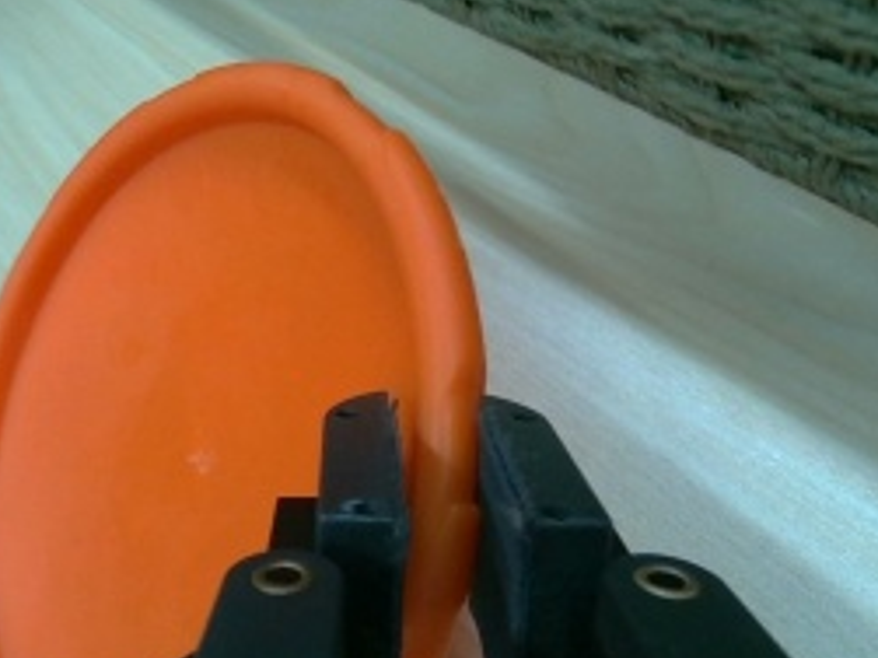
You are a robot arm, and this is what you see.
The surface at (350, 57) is 0.0 cm above the work surface.
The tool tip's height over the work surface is 4.3 cm.
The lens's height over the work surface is 14.3 cm.
